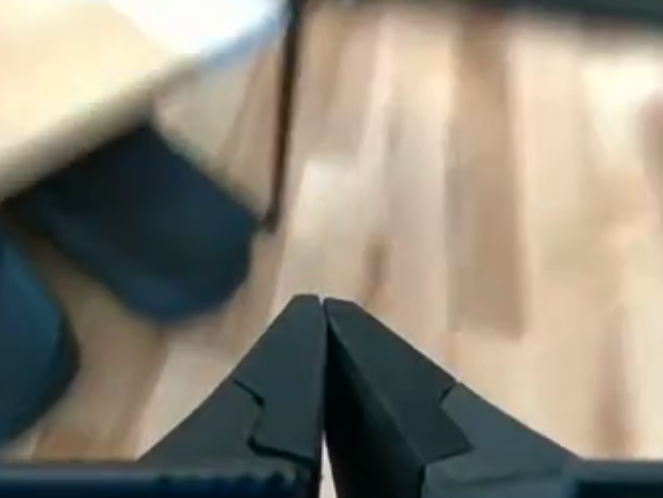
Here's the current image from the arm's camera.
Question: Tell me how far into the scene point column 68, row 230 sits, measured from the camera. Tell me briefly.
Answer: Seen from the camera, point column 68, row 230 lies at a depth of 30.2 cm.

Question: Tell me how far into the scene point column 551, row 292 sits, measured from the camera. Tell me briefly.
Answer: Seen from the camera, point column 551, row 292 lies at a depth of 34.8 cm.

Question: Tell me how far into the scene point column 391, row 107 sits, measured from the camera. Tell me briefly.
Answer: Seen from the camera, point column 391, row 107 lies at a depth of 41.7 cm.

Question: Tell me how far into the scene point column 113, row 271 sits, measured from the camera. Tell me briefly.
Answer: Seen from the camera, point column 113, row 271 lies at a depth of 29.1 cm.

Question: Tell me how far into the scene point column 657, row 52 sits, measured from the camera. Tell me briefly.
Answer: Seen from the camera, point column 657, row 52 lies at a depth of 48.1 cm.

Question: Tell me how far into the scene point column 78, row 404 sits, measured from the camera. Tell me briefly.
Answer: Seen from the camera, point column 78, row 404 lies at a depth of 28.2 cm.

